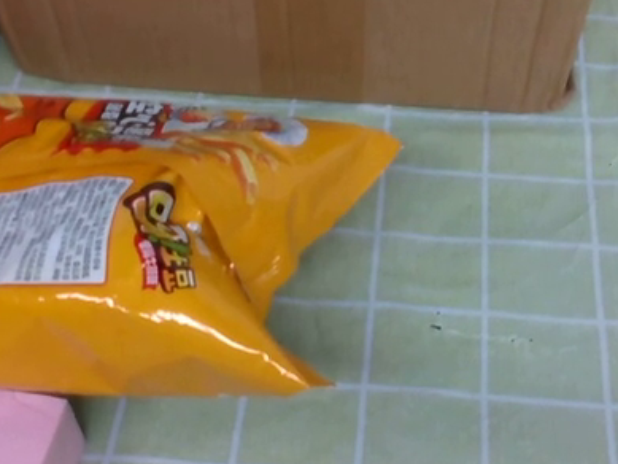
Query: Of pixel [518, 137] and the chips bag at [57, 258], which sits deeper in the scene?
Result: Pixel [518, 137].
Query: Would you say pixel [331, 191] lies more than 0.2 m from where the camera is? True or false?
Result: True.
